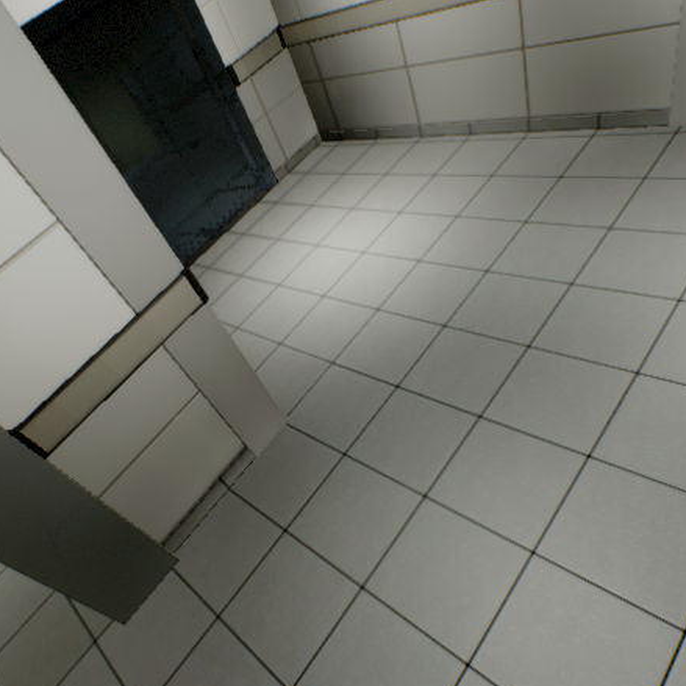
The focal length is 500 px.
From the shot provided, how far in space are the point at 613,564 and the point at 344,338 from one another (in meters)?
1.91

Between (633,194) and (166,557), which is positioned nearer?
(166,557)

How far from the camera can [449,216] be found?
12.6 ft

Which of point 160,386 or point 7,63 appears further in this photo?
point 160,386

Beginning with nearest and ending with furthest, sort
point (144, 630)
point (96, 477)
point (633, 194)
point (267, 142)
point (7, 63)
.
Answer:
1. point (7, 63)
2. point (96, 477)
3. point (144, 630)
4. point (633, 194)
5. point (267, 142)

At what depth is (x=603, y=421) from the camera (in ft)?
7.62

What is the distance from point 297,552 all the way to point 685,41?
145 inches

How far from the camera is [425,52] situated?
433cm

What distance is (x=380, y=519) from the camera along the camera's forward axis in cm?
230

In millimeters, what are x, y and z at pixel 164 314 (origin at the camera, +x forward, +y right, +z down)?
(2142, -789, -118)

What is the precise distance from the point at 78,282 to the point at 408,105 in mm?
3788

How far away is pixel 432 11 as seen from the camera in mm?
4028

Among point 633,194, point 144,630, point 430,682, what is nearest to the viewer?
point 430,682

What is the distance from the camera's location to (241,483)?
8.90 feet

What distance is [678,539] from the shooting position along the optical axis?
1899 millimetres

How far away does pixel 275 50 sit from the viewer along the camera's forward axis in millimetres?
4958

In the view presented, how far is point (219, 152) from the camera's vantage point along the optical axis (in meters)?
4.92

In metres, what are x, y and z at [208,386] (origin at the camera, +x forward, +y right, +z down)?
(2.44, -0.68, 0.23)

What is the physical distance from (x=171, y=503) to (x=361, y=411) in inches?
44.9

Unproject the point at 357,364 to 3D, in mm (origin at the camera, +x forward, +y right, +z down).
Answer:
(3080, 71, 146)

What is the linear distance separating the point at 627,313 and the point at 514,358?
577 mm

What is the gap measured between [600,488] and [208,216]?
13.6 feet

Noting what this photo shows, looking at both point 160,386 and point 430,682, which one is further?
point 160,386
